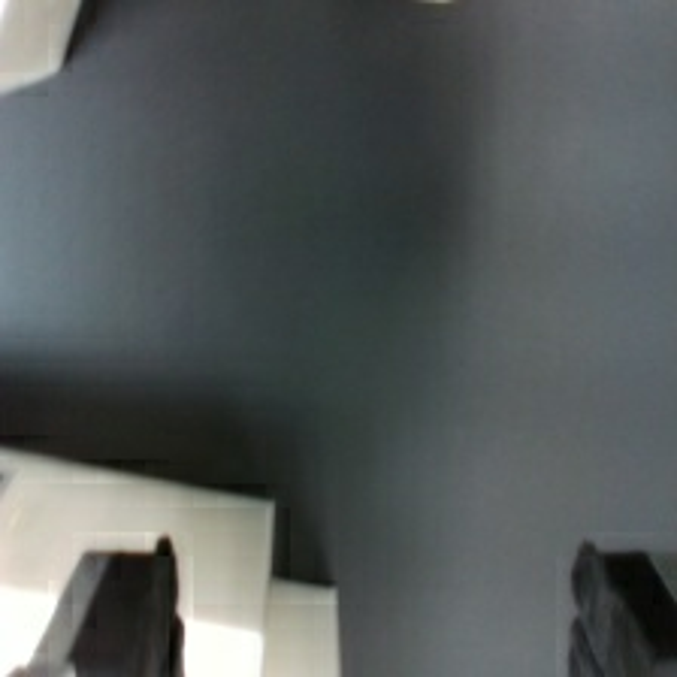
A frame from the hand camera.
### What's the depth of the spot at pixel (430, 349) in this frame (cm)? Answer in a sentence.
It's 13.7cm away.

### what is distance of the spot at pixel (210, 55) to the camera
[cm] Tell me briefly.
11.5cm.

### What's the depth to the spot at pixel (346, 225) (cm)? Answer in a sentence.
It's roughly 12.7cm from the lens.

